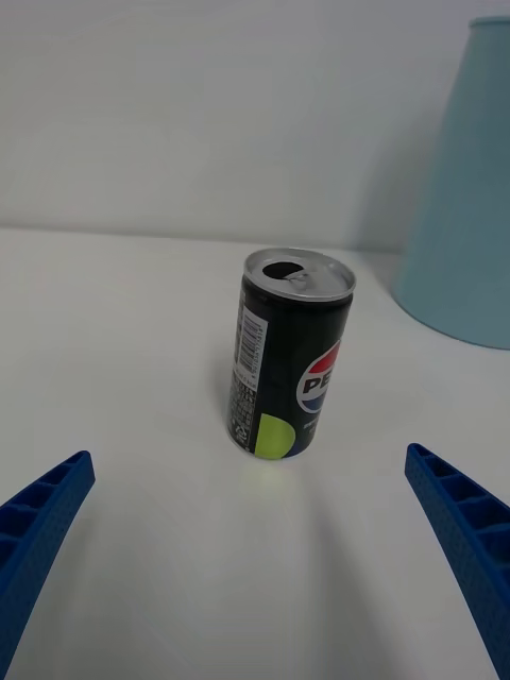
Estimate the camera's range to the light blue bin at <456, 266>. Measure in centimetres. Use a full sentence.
Measured from the camera, the light blue bin at <456, 266> is 33.4 centimetres away.
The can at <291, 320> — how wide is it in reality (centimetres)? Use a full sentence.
Edge to edge, the can at <291, 320> spans 4.9 centimetres.
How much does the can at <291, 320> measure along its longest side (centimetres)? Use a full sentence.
A ruler laid along the can at <291, 320> would read about 11.4 centimetres.
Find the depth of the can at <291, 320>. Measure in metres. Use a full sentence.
The can at <291, 320> has a depth from the camera of 0.180 metres.
